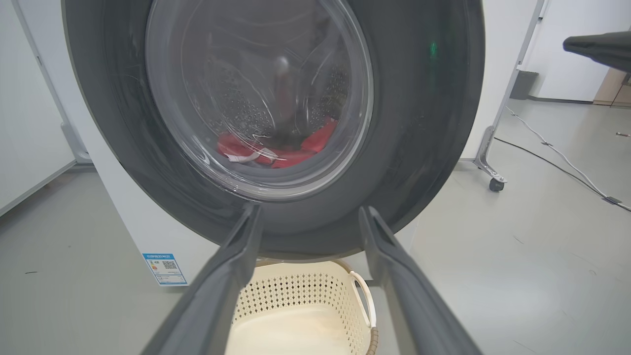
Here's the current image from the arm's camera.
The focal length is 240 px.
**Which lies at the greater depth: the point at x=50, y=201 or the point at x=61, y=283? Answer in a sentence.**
It's the point at x=50, y=201.

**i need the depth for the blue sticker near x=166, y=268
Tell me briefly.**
Maybe 20.9 inches.

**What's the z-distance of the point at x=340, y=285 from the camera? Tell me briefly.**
17.6 inches or so.

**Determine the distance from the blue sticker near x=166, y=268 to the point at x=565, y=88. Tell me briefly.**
Just about 159.0 inches.

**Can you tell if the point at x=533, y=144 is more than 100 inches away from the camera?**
No

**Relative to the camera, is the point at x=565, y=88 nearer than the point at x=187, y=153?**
No

